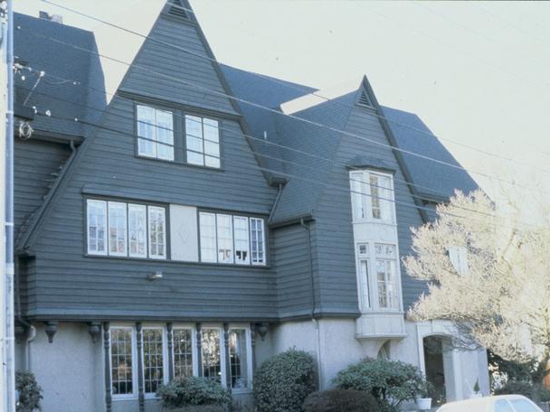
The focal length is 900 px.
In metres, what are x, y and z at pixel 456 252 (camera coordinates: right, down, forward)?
(5.67, 1.46, 28.15)

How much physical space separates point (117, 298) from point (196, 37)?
28.5ft

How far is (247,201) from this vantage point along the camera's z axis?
2814 cm

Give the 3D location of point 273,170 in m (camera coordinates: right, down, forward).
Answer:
(-0.04, -1.16, 29.39)

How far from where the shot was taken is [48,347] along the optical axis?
76.2 feet

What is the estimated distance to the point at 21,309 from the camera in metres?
22.8

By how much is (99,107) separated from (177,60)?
308 centimetres

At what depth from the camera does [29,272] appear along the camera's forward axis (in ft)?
75.6

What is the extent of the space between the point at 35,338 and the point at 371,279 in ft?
35.3

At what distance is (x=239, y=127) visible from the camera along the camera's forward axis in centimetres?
2828

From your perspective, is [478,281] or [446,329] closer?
[478,281]

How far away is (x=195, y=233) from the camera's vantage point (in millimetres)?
26611

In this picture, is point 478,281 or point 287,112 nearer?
point 478,281

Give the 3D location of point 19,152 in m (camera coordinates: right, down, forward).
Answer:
(-6.71, -1.41, 23.79)

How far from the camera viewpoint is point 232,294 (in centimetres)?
2713

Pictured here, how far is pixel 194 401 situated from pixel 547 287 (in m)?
10.2

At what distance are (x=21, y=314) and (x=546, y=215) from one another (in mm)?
14679

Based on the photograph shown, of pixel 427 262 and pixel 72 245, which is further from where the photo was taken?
pixel 427 262

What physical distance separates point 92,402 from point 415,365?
11336mm

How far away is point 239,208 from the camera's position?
91.1ft

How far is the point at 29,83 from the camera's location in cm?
2498
